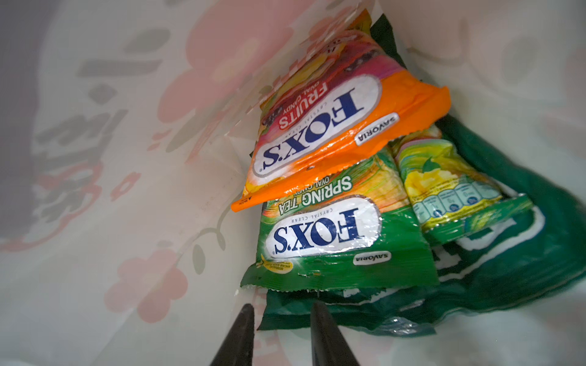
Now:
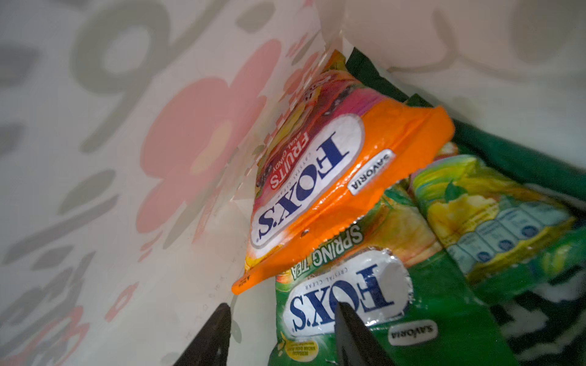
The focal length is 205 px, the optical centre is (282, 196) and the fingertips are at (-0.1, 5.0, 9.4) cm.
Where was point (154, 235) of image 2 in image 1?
[166, 128]
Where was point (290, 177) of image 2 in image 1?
[300, 121]
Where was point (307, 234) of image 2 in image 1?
[312, 169]
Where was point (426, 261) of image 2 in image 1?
[396, 210]
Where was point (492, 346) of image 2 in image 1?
[424, 268]
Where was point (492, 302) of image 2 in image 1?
[432, 243]
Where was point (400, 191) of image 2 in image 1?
[389, 156]
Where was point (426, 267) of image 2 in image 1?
[394, 215]
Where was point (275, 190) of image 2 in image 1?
[283, 130]
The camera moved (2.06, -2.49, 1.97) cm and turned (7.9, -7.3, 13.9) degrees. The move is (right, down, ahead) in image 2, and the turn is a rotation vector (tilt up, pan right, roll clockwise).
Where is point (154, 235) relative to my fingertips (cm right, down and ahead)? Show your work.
Same point in image 1: (166, 128)
Lens distortion: small, but non-square pixels can throw off triangulation
Estimated depth: about 13.6 cm
Right of the camera: about -8.5 cm
Down from the camera: about 2.3 cm
Offset = (right, down, depth) - fingertips = (-8.5, 2.3, 13.6) - (-0.1, 5.0, 9.4) = (-8.4, -2.7, 4.2) cm
Is that point where the fingertips would close? no
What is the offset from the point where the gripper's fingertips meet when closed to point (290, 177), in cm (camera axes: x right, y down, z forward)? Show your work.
Same point in image 1: (300, 121)
Lens distortion: small, but non-square pixels can throw off triangulation
Estimated depth: about 14.9 cm
Right of the camera = (x - centre x) * depth / focal length = (290 - 282) * 14.9 / 205 = 0.6 cm
Down from the camera = (y - centre y) * depth / focal length = (177 - 196) * 14.9 / 205 = -1.4 cm
Offset = (right, down, depth) - fingertips = (0.6, -1.4, 14.9) - (-0.1, 5.0, 9.4) = (0.7, -6.4, 5.5) cm
Is that point where the fingertips would close? no
